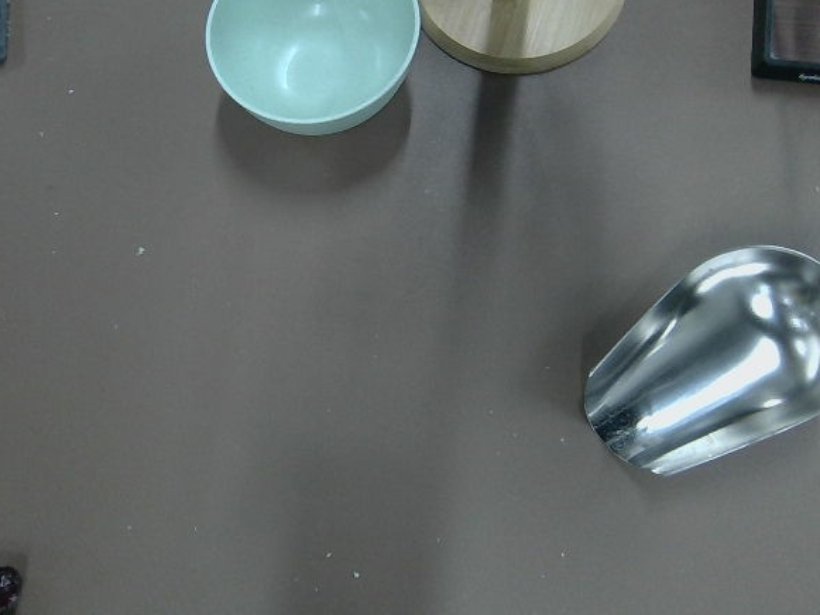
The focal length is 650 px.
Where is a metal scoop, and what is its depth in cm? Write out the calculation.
Pixel: (714, 374)
Endpoints: (680, 282), (745, 444)
Size in pixels = √((745 − 680)² + (444 − 282)²) = 175 px
Physical size ≈ 9.3 cm
Distance from the camera = focal length × physical size / size in pixels = 650 × 9.3 / 175 = 34.5 cm
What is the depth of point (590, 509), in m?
0.372
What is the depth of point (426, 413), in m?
0.394
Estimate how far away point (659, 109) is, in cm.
42.7
